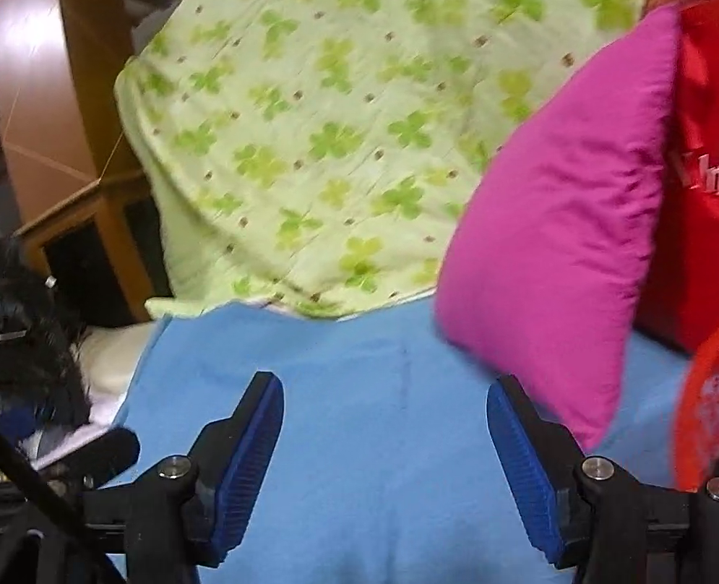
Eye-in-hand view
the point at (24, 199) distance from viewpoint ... 102.8 cm
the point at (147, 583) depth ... 5.4 cm
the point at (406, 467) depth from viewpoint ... 38.1 cm
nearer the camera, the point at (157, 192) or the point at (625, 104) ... the point at (625, 104)
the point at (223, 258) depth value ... 114.3 cm
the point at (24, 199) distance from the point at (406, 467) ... 129.8 cm
